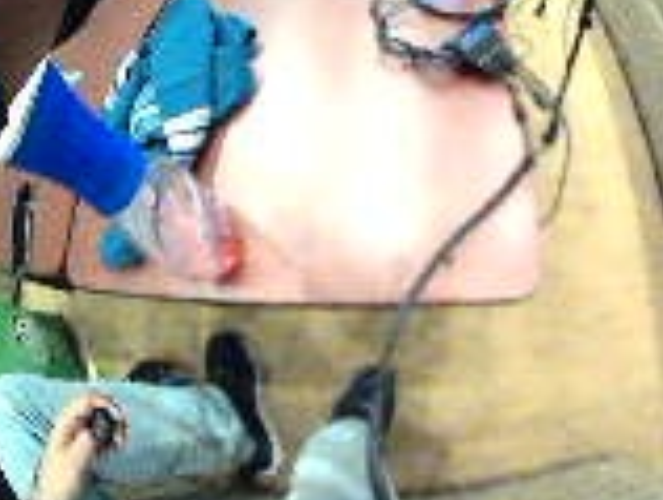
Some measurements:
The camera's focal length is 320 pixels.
i need the depth for the spot at pixel (463, 178)
Give it in cm. 30.4 centimetres
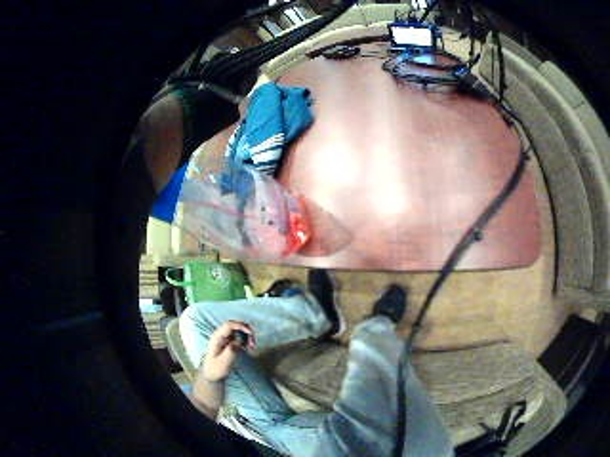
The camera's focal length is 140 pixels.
i need the depth for the spot at pixel (307, 160)
Give it in cm. 21.1 centimetres
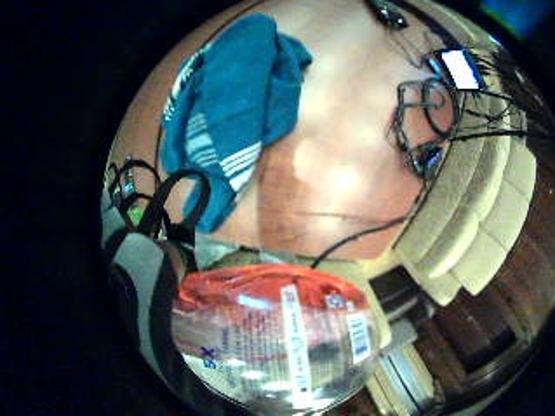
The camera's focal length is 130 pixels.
i need the depth for the spot at pixel (336, 143)
Give it in cm. 17.9 centimetres
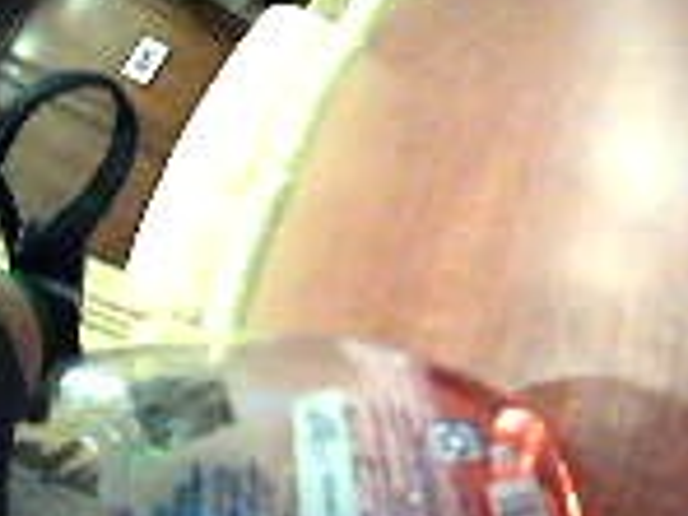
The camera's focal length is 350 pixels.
i need the depth for the spot at pixel (667, 197)
Give it in cm. 8.6 centimetres
